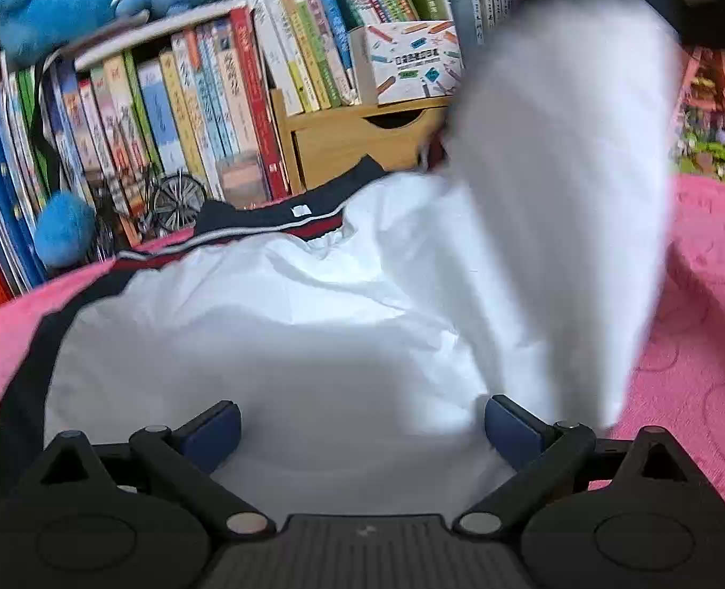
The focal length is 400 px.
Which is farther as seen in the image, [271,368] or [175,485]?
[271,368]

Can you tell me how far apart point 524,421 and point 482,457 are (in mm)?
29

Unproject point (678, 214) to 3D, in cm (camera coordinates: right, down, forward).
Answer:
(30.2, -8.1, 28.7)

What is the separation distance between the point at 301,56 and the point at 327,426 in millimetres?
423

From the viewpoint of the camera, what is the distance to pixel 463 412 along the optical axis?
14.5 cm

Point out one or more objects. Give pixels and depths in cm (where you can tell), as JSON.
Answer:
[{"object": "pink blanket", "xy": [712, 339]}, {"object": "blue plush toy", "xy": [64, 4]}, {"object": "garment", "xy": [569, 179]}, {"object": "small wire bicycle model", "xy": [175, 200]}, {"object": "bookshelf", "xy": [207, 99], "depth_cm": 36.8}]

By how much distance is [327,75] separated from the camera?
16.66 inches

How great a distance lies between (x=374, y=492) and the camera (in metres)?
0.122

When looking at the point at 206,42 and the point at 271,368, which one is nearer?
the point at 271,368

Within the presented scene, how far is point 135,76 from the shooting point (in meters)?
0.328

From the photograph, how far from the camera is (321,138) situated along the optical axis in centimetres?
39.2

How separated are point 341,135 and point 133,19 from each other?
274 mm

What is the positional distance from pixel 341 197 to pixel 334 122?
11.6 cm

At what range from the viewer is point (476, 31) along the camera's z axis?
1.320 feet

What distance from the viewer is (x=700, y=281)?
19.8cm

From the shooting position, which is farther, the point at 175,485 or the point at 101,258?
the point at 101,258

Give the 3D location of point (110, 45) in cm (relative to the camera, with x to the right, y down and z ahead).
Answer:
(-26.0, -26.1, 28.9)

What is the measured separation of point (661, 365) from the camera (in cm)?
15.5
